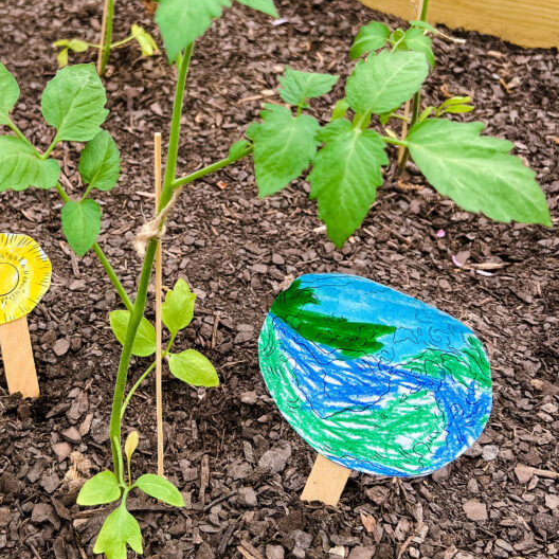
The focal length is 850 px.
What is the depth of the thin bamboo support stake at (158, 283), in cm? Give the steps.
Edges: (156, 132), (160, 474)
Real size ≈ 18.9 cm
Size in pixels = √((160 − 156)² + (474 − 132)²) = 342 px
Distance = focal length × real size ÷ size in pixels = 850 × 18.9 ÷ 342 = 47.0 cm
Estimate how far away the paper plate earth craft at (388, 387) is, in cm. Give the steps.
Edges: (262, 374), (490, 374)
Real size ≈ 12.3 cm
Size in pixels = 490 − 262 = 228 px
Distance = focal length × real size ÷ size in pixels = 850 × 12.3 ÷ 228 = 45.9 cm
